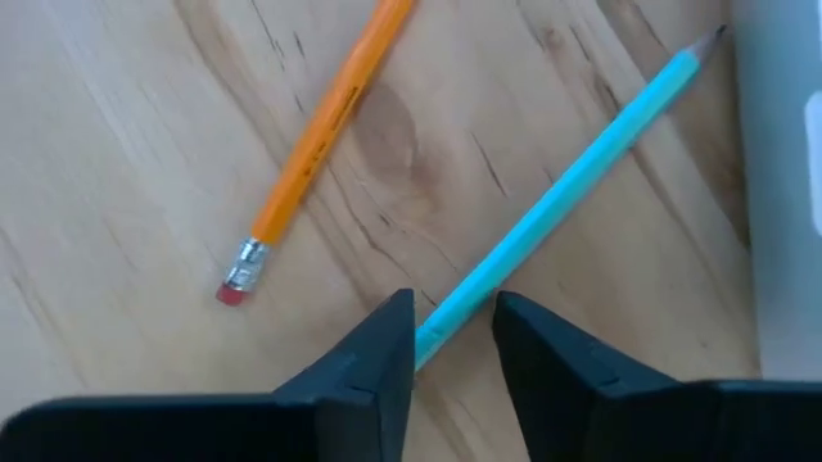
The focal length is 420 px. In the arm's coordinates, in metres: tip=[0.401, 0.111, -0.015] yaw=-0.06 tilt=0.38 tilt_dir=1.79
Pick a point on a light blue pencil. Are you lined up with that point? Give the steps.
Light blue pencil: pixel (565, 186)
Where the gripper would land: (455, 302)
Offset right in the image: about 0.026 m
Offset up in the image: about 0.029 m
Image right, in the arm's axes = (cos(yaw), sin(yaw)) = (cos(-0.06), sin(-0.06)) = (0.998, -0.060)
Image up, in the arm's axes = (-sin(yaw), cos(yaw)) = (0.060, 0.998)
Move = offset right * image right + offset up * image up = 0.026 * (0.998, -0.060) + 0.029 * (0.060, 0.998) = (0.028, 0.027) m
Target = tip + move = (0.401, 0.111) + (0.028, 0.027) = (0.429, 0.138) m
Distance to move = sqrt(0.028^2 + 0.027^2) = 0.039 m
Lined up (within 0.02 m)? 0.039 >= 0.02, so no
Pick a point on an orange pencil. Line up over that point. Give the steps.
Orange pencil: pixel (315, 143)
Where the gripper would land: (455, 302)
Offset right in the image: about -0.033 m
Offset up in the image: about 0.039 m
Image right, in the arm's axes = (cos(yaw), sin(yaw)) = (cos(-0.06), sin(-0.06)) = (0.998, -0.060)
Image up, in the arm's axes = (-sin(yaw), cos(yaw)) = (0.060, 0.998)
Move = offset right * image right + offset up * image up = -0.033 * (0.998, -0.060) + 0.039 * (0.060, 0.998) = (-0.031, 0.041) m
Target = tip + move = (0.401, 0.111) + (-0.031, 0.041) = (0.370, 0.152) m
Distance to move = sqrt((-0.031)^2 + 0.041^2) = 0.051 m
Already lined up (within 0.02 m)? 0.051 >= 0.02, so no
